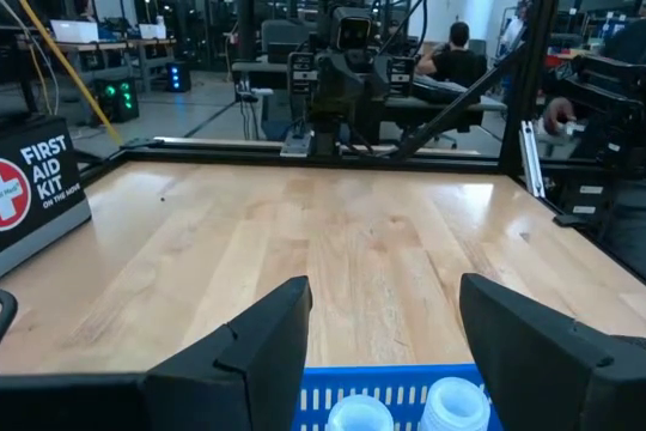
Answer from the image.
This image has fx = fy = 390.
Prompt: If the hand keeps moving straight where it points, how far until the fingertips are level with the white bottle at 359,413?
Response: 52 mm.

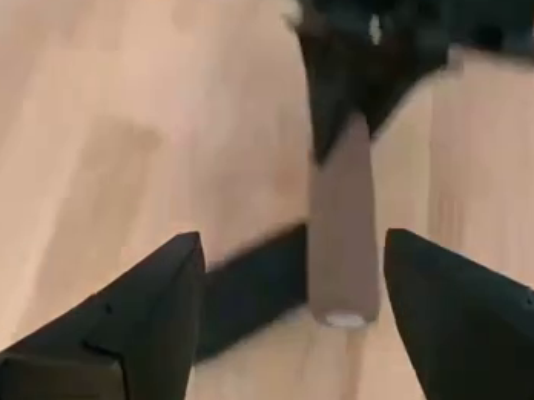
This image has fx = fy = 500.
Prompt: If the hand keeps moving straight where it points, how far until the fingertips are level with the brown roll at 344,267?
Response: 109 mm.

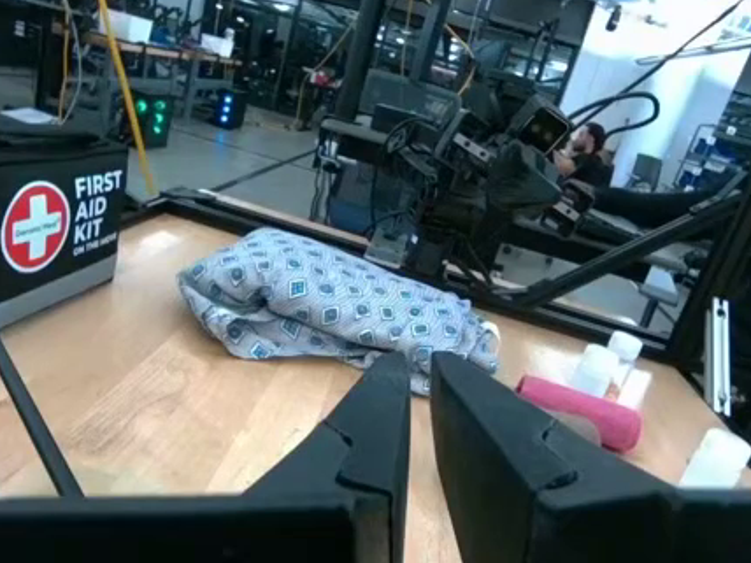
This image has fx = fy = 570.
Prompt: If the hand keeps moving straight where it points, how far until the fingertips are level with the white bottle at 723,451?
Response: 263 mm.

